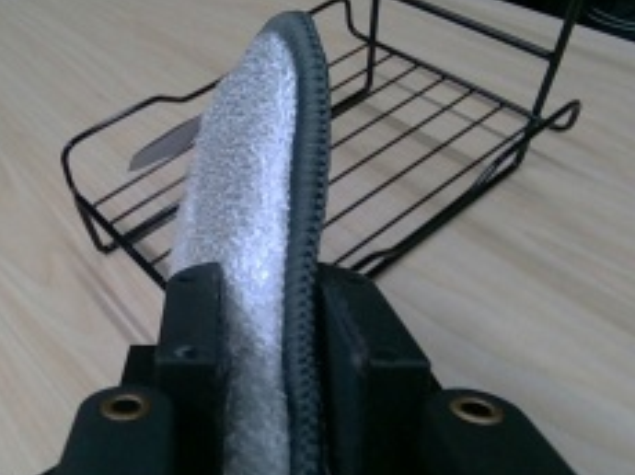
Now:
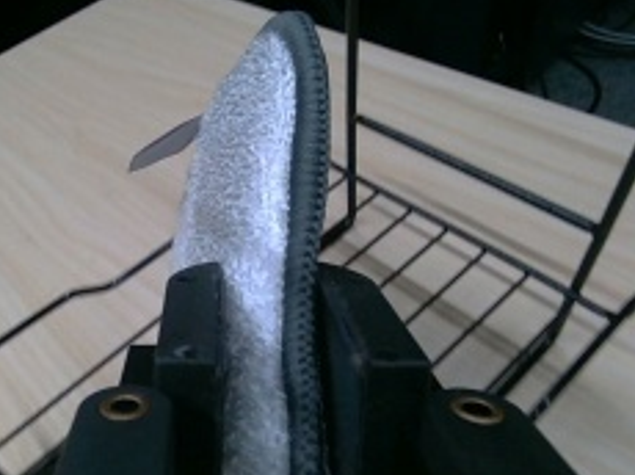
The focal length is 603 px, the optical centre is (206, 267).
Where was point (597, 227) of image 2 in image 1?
[552, 55]
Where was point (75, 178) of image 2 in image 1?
[138, 55]
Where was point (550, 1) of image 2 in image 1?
out of view
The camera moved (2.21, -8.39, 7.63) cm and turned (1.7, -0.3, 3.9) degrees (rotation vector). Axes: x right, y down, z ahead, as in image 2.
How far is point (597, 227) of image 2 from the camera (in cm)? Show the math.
Same point in image 1: (552, 55)
Lens distortion: small
Corrected for the turn = (552, 55) rotated by (-1.7, 0.3, -3.9) degrees = (538, 51)
Disparity in y = 51 - 227 = -176 px
Pixels from centre = 51 - 267 = -216 px
Depth = (focal length * move down - pixels from centre * move ahead) / disparity = (603 * (-8.39) - (-216) * 7.63) / (-176) = (-5059.17 - (-1648.08)) / (-176) = -3411.09 / (-176) = 19.4 cm
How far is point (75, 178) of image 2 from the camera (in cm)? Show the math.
Same point in image 1: (138, 55)
Lens distortion: small
Corrected for the turn = (138, 55) rotated by (-1.7, 0.3, -3.9) degrees = (128, 80)
Disparity in y = 80 - 178 = -98 px
Pixels from centre = 80 - 267 = -187 px
Depth = (focal length * move down - pixels from centre * move ahead) / disparity = (603 * (-8.39) - (-187) * 7.63) / (-98) = (-5059.17 - (-1426.81)) / (-98) = -3632.36 / (-98) = 37.1 cm
